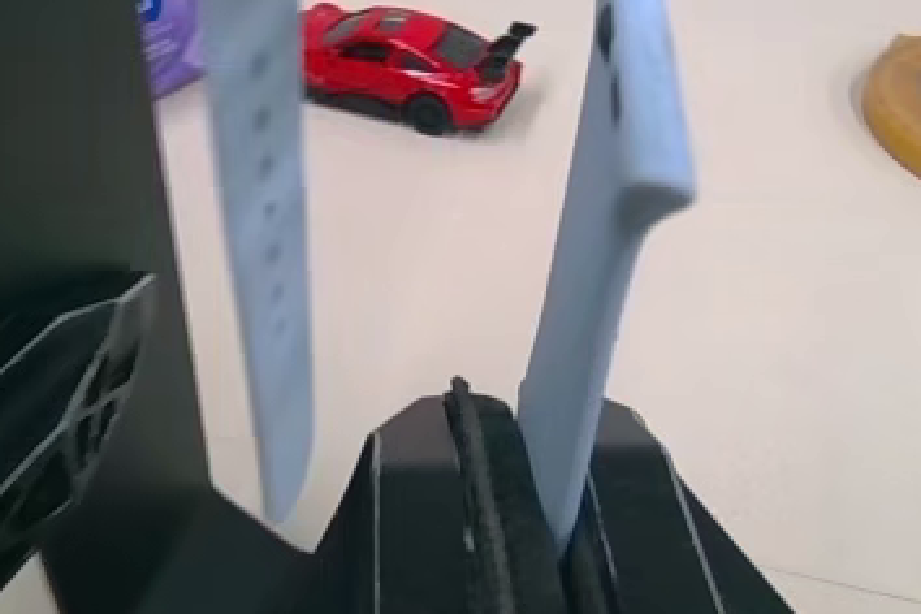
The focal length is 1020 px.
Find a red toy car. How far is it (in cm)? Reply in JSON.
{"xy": [394, 63], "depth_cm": 35.1}
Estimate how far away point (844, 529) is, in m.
0.239
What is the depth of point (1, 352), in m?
0.117
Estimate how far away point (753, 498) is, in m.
0.245
